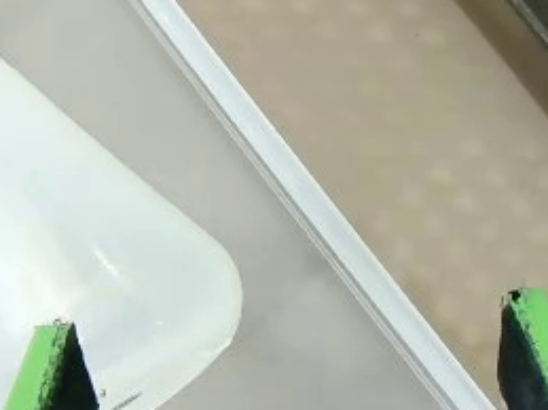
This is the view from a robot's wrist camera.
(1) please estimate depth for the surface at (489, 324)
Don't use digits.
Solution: Twenty-four centimetres.
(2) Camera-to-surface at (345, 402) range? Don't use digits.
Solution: Twenty-five centimetres.
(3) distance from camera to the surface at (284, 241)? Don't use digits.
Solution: Twenty-five centimetres.
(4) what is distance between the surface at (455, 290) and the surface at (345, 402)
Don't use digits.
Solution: Five centimetres.
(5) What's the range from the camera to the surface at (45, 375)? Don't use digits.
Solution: Twelve centimetres.
